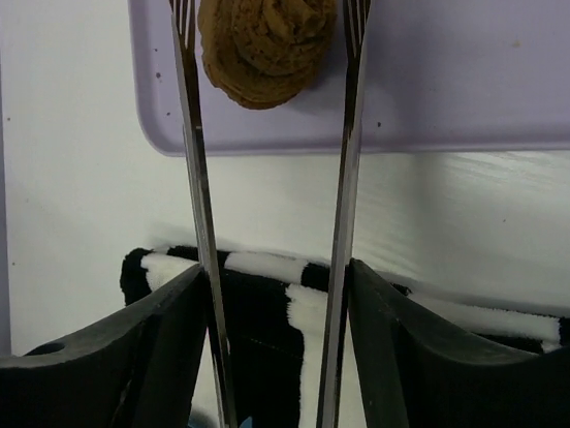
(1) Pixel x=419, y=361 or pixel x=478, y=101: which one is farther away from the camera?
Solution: Pixel x=478, y=101
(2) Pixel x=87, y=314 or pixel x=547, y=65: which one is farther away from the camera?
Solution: Pixel x=87, y=314
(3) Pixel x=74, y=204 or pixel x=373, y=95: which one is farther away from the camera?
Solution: Pixel x=74, y=204
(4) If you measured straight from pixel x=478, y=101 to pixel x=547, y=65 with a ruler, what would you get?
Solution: 2.5 cm
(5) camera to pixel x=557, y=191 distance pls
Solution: 14.6 cm
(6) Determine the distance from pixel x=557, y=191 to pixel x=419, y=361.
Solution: 11.5 cm
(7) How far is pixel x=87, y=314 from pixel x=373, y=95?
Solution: 34.2 cm
